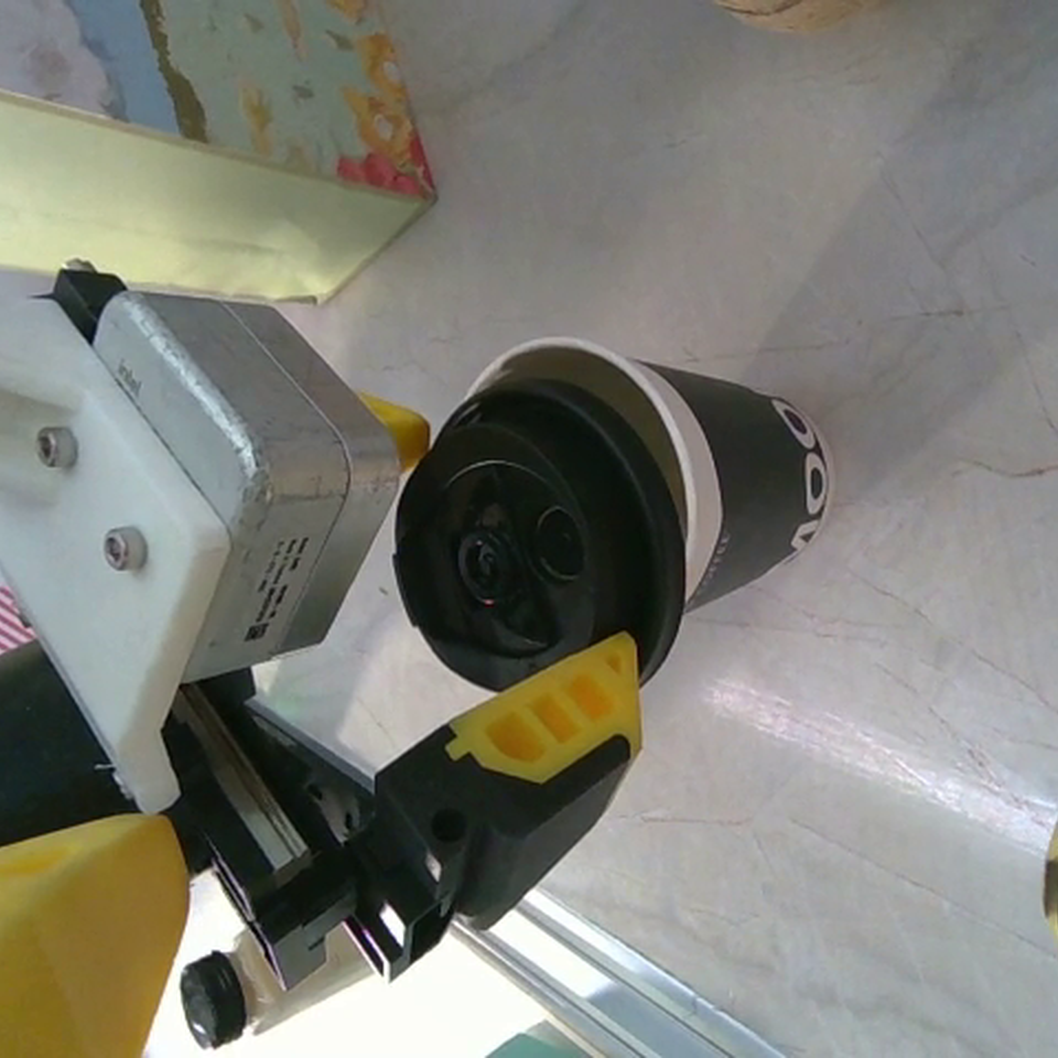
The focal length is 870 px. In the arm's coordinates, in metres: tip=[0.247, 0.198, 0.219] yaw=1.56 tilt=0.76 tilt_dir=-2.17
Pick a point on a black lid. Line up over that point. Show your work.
Black lid: at (543, 549)
Spot straight below the gripper: (1046, 607)
Offset right in the image ≈ -0.086 m
Offset up in the image ≈ 0.022 m
Image right, in the arm's axes = (cos(yaw), sin(yaw)) = (cos(1.56), sin(1.56)) = (0.011, 1.000)
Image up, in the arm's axes = (-sin(yaw), cos(yaw)) = (-1.000, 0.011)
Move = offset right · image right + offset up · image up = -0.086 · (0.011, 1.000) + 0.022 · (-1.000, 0.011) = (-0.023, -0.086) m
Target = tip + move = (0.247, 0.198) + (-0.023, -0.086) = (0.224, 0.112) m
Length of the move = √((-0.023)² + (-0.086)²) = 0.089 m
Lined up before the move (within 0.02 m)? 0.089 ≥ 0.02, so no
